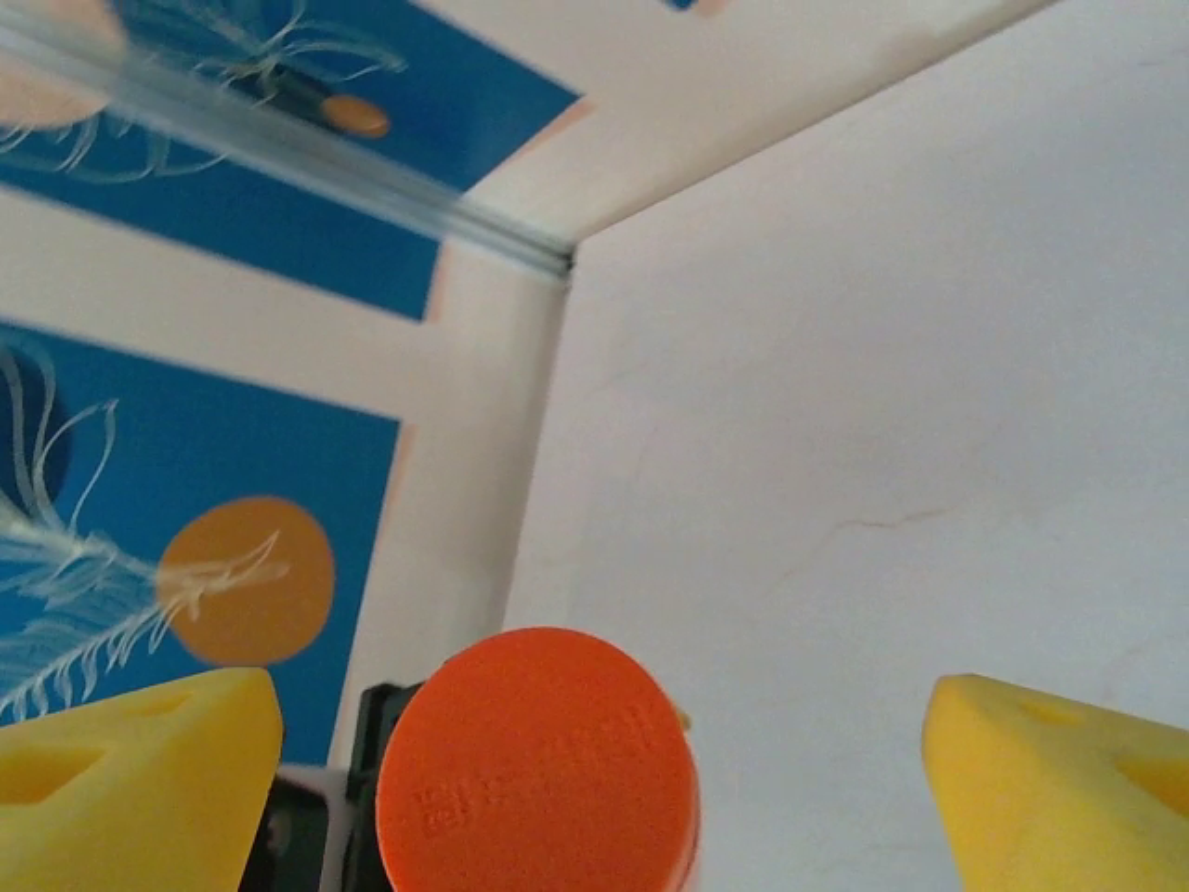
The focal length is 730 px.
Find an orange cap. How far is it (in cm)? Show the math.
Pixel: (539, 766)
Edges: (385, 760), (692, 760)
Span in pixels = 692 - 385 = 307 px
Actual span ≈ 4.7 cm
Depth = focal length × actual span / span in pixels = 730 × 4.7 / 307 = 11.2 cm
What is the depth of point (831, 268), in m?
0.485
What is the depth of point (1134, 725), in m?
0.075
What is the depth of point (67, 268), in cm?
63.2
